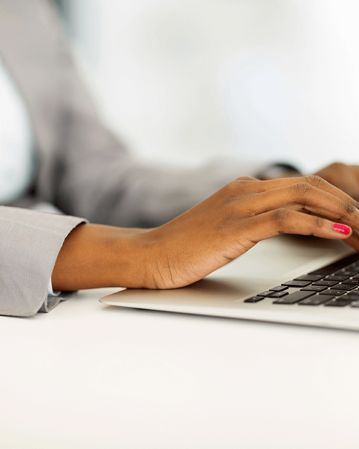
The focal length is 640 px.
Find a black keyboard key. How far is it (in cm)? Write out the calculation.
Location: (293, 297)
Endpoints: (273, 303), (313, 292)
Apparent size = sqrt((313 - 273)^2 + (303 - 292)^2) = 41 px
Actual size: about 3.2 cm
Depth = focal length * actual size / apparent size = 640 * 3.2 / 41 = 50.0 cm
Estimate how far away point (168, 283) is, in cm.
55.4
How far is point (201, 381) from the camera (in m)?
0.397
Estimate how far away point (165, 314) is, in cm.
51.2
